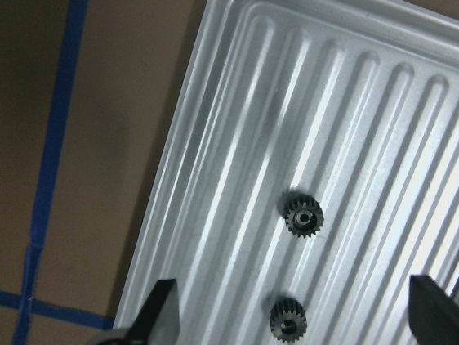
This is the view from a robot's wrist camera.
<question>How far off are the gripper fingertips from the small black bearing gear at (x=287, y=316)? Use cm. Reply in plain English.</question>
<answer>The straight-line distance between the gripper tips and the small black bearing gear at (x=287, y=316) is 7.1cm.</answer>
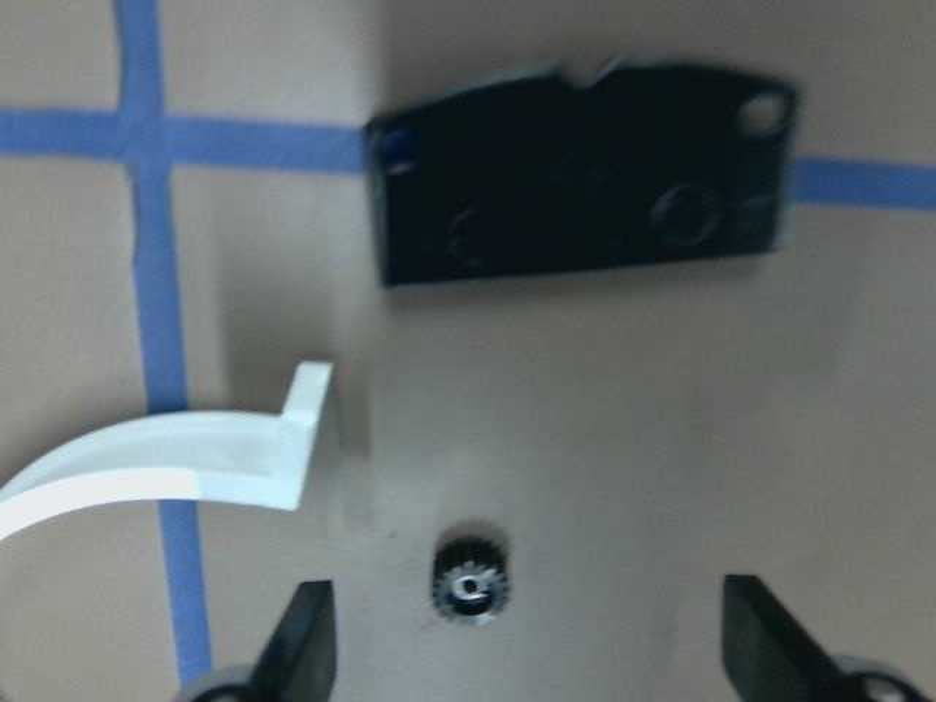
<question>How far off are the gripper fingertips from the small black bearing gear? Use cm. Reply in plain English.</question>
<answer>The straight-line distance between the gripper tips and the small black bearing gear is 2.5cm.</answer>
